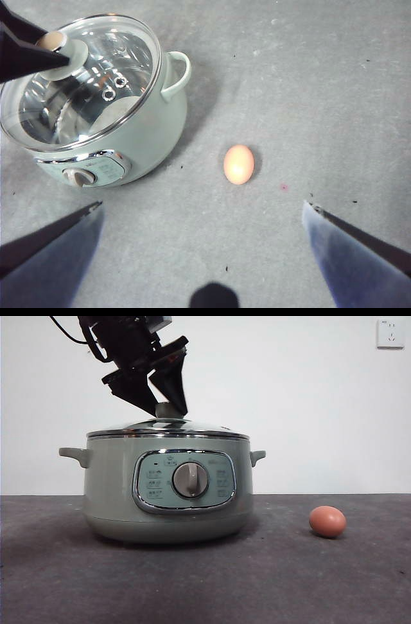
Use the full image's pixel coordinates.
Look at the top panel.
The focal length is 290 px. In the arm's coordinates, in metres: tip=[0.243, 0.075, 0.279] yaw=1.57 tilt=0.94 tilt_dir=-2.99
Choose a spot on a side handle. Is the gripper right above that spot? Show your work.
Side handle: pixel (176, 73)
Spot straight below the gripper: (251, 287)
Error right in the image: about -0.078 m
Error up in the image: about 0.260 m
Image right, in the arm's axes = (cos(yaw), sin(yaw)) = (cos(1.57), sin(1.57)) = (0.001, 1.000)
Image up, in the arm's axes = (-sin(yaw), cos(yaw)) = (-1.000, 0.001)
Move = error right * image right + error up * image up = -0.078 * (0.001, 1.000) + 0.260 * (-1.000, 0.001) = (-0.260, -0.078) m
Target = tip + move = (0.243, 0.075) + (-0.260, -0.078) = (-0.017, -0.003) m
Length of the move = sqrt((-0.260)^2 + (-0.078)^2) = 0.271 m
Lined up (within 0.02 m)? 0.271 >= 0.02, so no
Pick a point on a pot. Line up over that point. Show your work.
Pot: pixel (154, 135)
Spot straight below the gripper: (251, 287)
Error right in the image: about -0.113 m
Error up in the image: about 0.180 m
Image right, in the arm's axes = (cos(yaw), sin(yaw)) = (cos(1.57), sin(1.57)) = (0.001, 1.000)
Image up, in the arm's axes = (-sin(yaw), cos(yaw)) = (-1.000, 0.001)
Move = error right * image right + error up * image up = -0.113 * (0.001, 1.000) + 0.180 * (-1.000, 0.001) = (-0.180, -0.113) m
Target = tip + move = (0.243, 0.075) + (-0.180, -0.113) = (0.063, -0.038) m
Length of the move = sqrt((-0.180)^2 + (-0.113)^2) = 0.213 m
Already lined up (within 0.02 m)? 0.213 >= 0.02, so no
